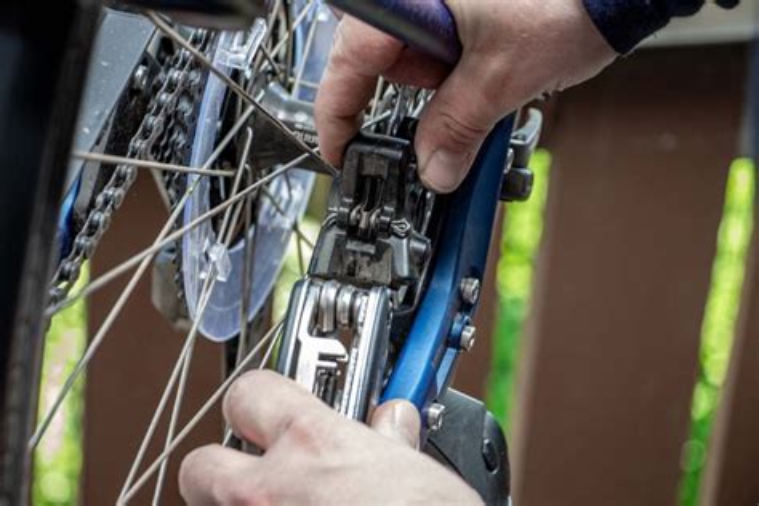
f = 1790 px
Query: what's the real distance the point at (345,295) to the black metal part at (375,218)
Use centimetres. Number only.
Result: 5.0
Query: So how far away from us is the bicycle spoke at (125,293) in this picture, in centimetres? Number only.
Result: 81.7
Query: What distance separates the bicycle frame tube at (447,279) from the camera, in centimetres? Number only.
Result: 79.6
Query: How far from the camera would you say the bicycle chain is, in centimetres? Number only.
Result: 79.4
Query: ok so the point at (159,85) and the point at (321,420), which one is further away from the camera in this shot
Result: point at (159,85)
